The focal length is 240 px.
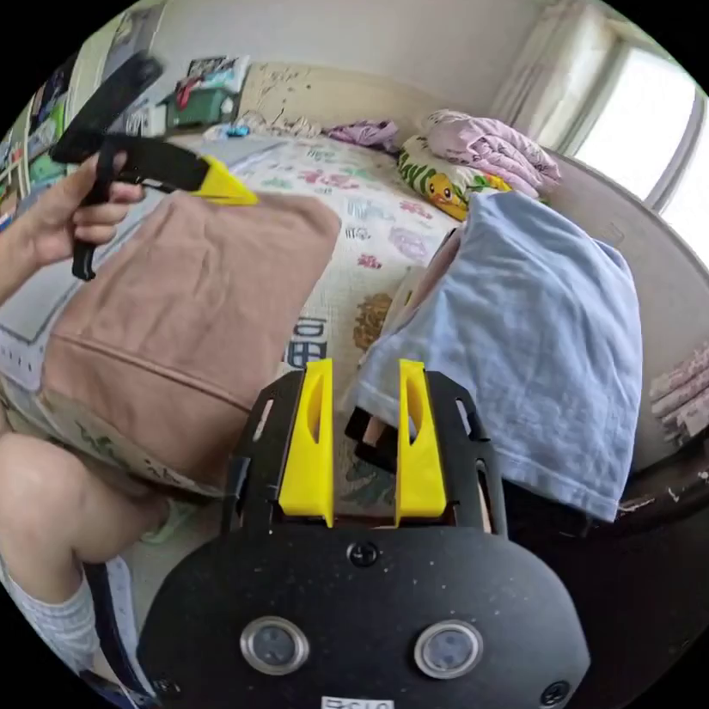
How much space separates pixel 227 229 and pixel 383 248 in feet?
1.690

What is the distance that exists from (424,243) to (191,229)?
31.98 inches

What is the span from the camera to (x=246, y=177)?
2.975ft

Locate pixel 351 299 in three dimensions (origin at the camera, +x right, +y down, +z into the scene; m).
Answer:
(-0.007, -0.134, 0.580)

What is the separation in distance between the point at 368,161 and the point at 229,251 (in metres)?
2.039

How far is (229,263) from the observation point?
0.352 meters

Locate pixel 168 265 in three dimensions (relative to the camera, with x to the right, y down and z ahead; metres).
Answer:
(-0.314, -0.154, 0.326)

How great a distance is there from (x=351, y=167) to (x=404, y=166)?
60.7 centimetres

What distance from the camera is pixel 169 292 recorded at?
0.979 feet

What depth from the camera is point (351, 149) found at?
1.950 meters

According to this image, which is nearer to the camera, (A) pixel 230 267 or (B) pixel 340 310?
(A) pixel 230 267

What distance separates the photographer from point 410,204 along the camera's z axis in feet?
3.882

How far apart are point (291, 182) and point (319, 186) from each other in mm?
131

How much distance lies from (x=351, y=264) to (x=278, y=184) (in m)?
0.648

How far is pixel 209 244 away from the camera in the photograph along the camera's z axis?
37.4 cm

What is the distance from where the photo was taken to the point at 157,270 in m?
0.315

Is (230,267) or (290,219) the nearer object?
(230,267)

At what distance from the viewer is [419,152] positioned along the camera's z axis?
5.370ft

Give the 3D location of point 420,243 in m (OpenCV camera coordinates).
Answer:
(0.259, -0.444, 0.887)

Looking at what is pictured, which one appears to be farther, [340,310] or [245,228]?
[340,310]

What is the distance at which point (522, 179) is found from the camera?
1.200 metres
